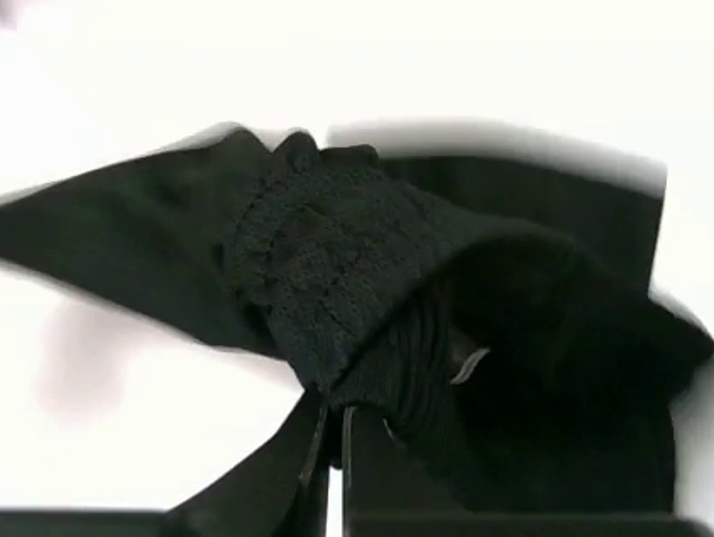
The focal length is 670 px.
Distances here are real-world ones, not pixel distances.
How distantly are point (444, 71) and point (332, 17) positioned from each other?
0.113 metres

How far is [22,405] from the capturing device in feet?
2.216

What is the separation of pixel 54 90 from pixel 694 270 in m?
0.623

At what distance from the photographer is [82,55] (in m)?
0.683

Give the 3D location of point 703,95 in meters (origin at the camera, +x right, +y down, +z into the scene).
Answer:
(0.218, -0.108, 0.418)

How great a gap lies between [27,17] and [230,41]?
28.3 centimetres

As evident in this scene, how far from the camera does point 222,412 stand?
1.836 ft

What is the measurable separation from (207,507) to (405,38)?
1.604 feet

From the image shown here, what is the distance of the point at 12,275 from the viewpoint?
701 millimetres

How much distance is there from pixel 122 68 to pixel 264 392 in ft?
1.140

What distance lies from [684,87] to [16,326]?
64.8 centimetres

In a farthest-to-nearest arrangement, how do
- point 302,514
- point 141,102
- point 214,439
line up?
1. point 141,102
2. point 214,439
3. point 302,514

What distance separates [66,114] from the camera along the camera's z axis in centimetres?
68.4

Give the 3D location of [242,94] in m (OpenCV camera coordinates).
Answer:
(-0.098, -0.149, 0.583)

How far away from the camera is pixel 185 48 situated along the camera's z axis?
0.619 metres

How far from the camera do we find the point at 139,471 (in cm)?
59.5

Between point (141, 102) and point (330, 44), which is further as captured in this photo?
point (141, 102)

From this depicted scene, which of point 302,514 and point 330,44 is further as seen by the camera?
point 330,44

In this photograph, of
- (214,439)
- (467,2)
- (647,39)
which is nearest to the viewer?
(647,39)

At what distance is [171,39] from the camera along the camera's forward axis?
0.628 m

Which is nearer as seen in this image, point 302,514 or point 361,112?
point 302,514

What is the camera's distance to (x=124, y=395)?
2.009 ft

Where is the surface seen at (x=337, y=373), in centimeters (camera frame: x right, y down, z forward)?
(-0.4, 2.4, 14.7)
